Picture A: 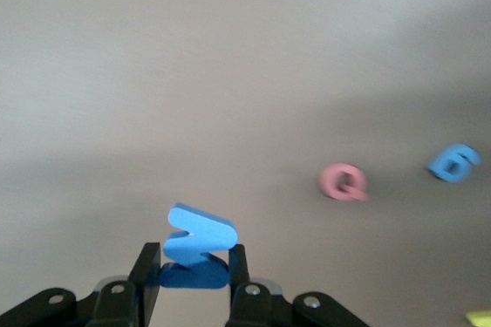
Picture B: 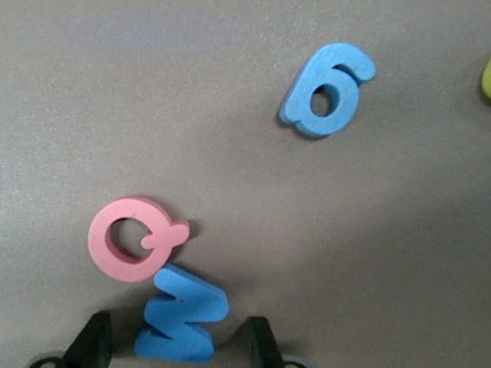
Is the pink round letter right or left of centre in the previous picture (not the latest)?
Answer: right
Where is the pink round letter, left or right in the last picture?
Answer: left
